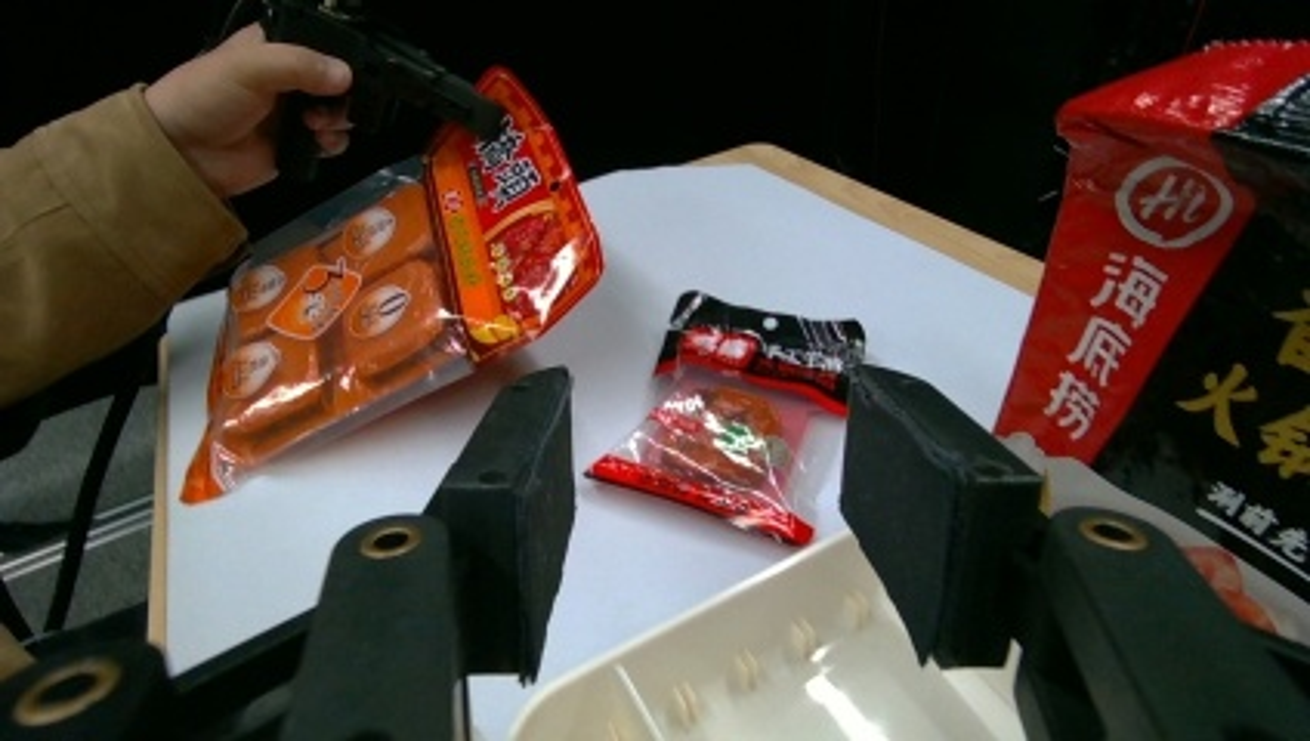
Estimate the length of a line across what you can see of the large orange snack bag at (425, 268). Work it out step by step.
Real size ≈ 25.4 cm
Opposite edges: (205, 432), (567, 164)
Size in pixels = √((567 - 205)² + (432 - 164)²) = 450 px
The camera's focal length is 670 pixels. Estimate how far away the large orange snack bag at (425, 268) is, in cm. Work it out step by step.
Depth = focal length · real size / size in pixels = 670 · 25.4 / 450 = 37.8 cm
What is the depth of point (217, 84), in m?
0.373
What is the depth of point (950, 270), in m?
0.468
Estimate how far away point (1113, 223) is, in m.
0.191
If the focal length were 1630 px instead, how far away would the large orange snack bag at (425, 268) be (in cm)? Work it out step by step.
Depth = focal length · real size / size in pixels = 1630 · 25.4 / 450 = 92.0 cm
